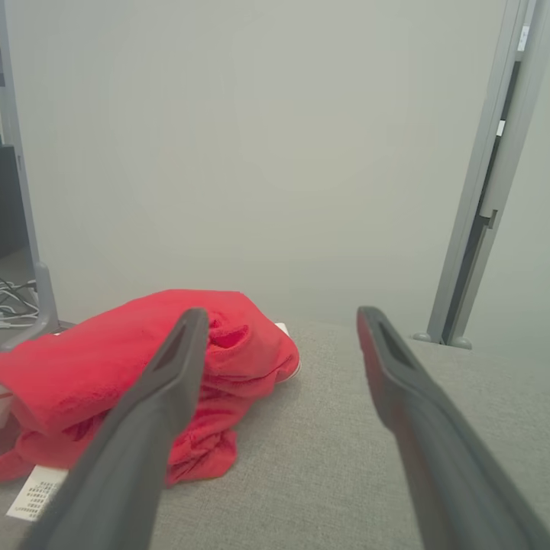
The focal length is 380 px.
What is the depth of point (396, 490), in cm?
25.7
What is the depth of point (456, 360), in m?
0.436
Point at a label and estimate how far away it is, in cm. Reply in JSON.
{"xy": [37, 492], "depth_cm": 21.7}
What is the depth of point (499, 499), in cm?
5.3
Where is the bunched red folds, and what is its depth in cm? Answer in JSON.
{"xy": [212, 451], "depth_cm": 26.3}
